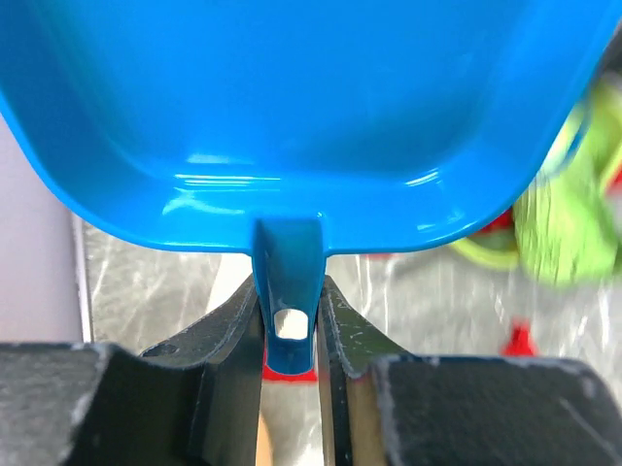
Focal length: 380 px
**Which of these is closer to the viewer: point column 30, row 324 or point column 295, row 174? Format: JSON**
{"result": "point column 295, row 174"}

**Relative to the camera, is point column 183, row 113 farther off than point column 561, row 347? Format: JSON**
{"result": false}

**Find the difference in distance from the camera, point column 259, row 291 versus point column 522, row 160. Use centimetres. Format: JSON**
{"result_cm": 2.5}

